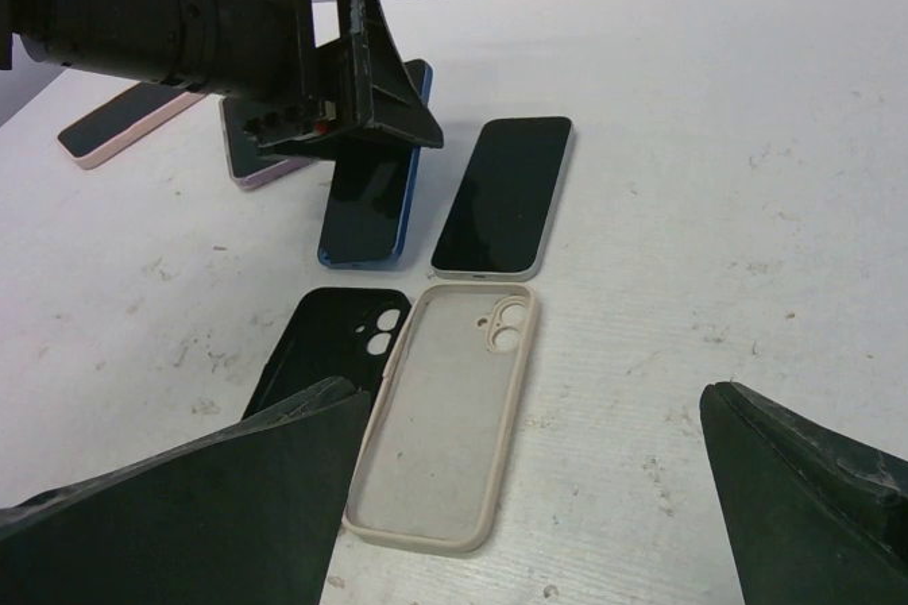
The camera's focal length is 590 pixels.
[request] Which way, and how far, should the hand shift sideways to be centered on the empty black case at (332, 339), in inches? Round it.
[reply] 5 left
[request] From the wrist camera view, is the empty beige case at (447, 413) on the gripper's left side?
[reply] yes
[request] Depth of the empty black case at (332, 339) from the viewer, in inches? Round it.
[reply] 14
[request] How much reach is still needed along the approach axis to get level with the empty beige case at (447, 413), in inches? Round it.
[reply] 3
